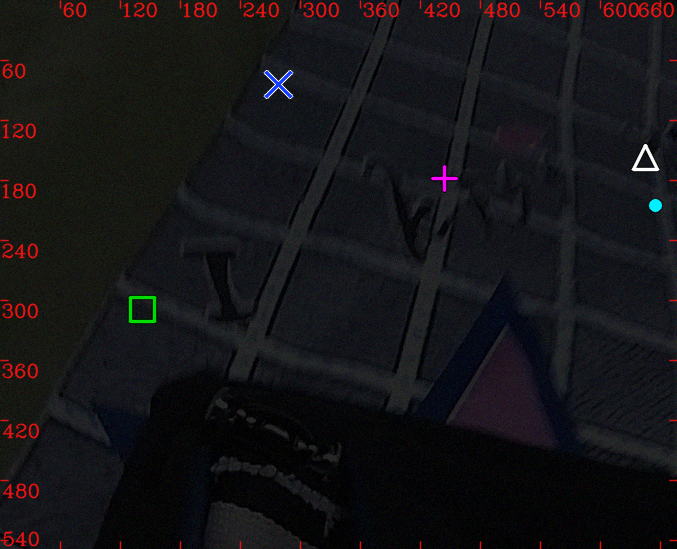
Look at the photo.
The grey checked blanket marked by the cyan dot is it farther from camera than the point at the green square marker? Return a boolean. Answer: true
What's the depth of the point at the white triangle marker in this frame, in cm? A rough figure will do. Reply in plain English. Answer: It's about 25 centimetres away.
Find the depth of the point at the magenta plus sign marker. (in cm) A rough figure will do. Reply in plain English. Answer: Roughly 22 centimetres from the viewpoint.
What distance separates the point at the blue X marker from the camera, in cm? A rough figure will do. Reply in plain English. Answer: Around 24 centimetres.
